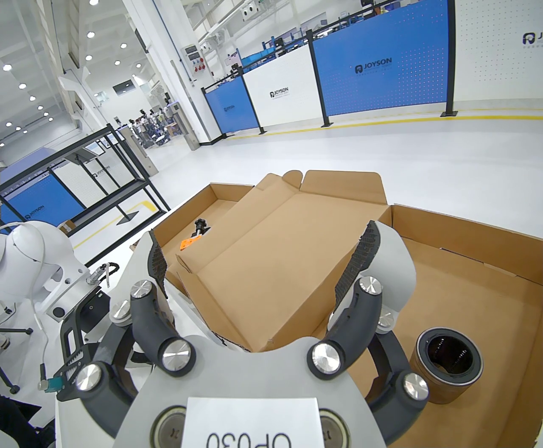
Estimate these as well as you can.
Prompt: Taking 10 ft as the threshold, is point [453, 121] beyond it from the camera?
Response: nope

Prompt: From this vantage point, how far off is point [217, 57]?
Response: 16.4 ft

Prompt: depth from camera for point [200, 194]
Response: 2.2 ft

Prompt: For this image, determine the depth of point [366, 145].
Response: 6.4 ft

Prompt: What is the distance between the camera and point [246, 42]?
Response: 15.1 ft

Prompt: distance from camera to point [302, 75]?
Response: 8.7 ft

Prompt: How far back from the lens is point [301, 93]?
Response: 9.3 ft

